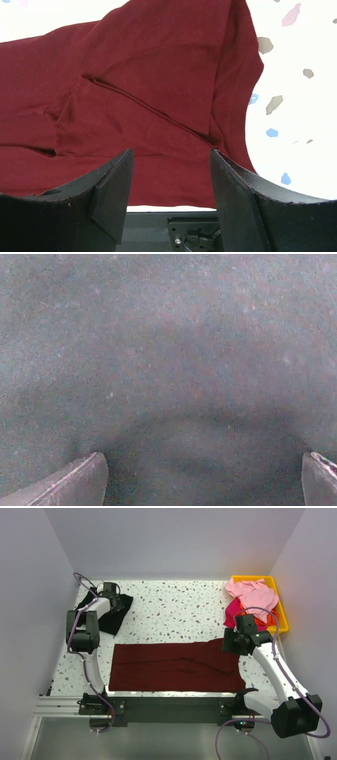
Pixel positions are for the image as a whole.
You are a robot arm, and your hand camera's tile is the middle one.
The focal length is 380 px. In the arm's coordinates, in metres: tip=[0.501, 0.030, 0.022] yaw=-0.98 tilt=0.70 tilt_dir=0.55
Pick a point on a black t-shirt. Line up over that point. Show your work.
Black t-shirt: pixel (198, 309)
Going straight down, the gripper lands at: (203, 460)
Error right in the picture ≈ -0.001 m
Error up in the picture ≈ 0.059 m
Picture right, in the arm's axes = (cos(yaw), sin(yaw)) = (cos(-0.98), sin(-0.98)) = (0.557, -0.830)
Picture up, in the arm's axes = (-sin(yaw), cos(yaw)) = (0.830, 0.557)
Move = error right × picture right + error up × picture up = -0.001 × (0.557, -0.830) + 0.059 × (0.830, 0.557) = (0.048, 0.034) m
Goal = tip + move = (0.501, 0.030) + (0.048, 0.034) = (0.549, 0.064) m
Length of the move = √(0.048² + 0.034²) = 0.059 m
Lined up before moving (within 0.02 m)? 0.059 ≥ 0.02, so no
